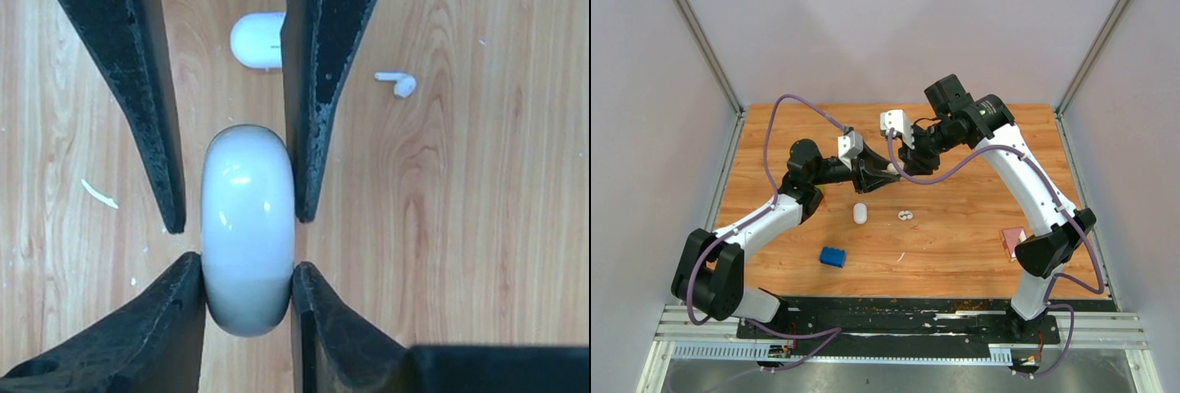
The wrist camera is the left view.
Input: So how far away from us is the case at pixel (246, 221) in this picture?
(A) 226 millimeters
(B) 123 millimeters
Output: (B)
